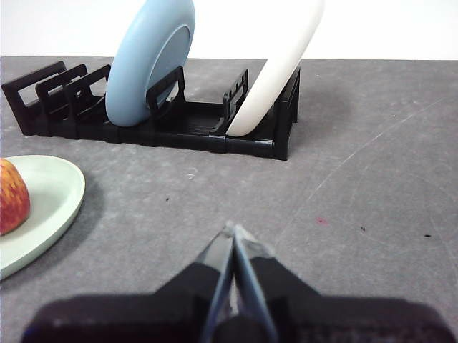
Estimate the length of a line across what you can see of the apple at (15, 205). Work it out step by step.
True span: about 5.9 cm
Edge pixels: (15, 166), (15, 229)
Span in pixels = 229 - 166 = 63 px
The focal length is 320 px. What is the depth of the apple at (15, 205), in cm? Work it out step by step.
Distance from the camera = focal length * true span / span in pixels = 320 * 5.9 / 63 = 30.0 cm
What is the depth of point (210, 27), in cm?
73.7
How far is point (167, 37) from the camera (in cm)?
36.6
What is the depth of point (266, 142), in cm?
39.4
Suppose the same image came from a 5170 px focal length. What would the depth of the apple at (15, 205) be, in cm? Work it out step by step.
Distance from the camera = focal length * true span / span in pixels = 5170 * 5.9 / 63 = 484.2 cm
